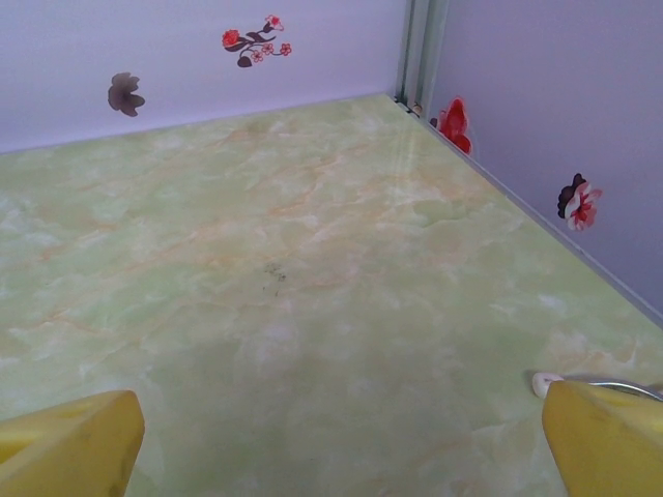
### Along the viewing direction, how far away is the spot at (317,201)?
Roughly 302 millimeters.

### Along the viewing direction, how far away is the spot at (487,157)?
Roughly 420 millimeters.

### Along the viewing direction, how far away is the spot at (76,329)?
Roughly 216 millimeters.

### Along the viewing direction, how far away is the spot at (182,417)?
Roughly 182 millimeters.

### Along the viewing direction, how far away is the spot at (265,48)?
Roughly 411 millimeters.

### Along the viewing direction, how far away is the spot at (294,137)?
Roughly 374 millimeters.

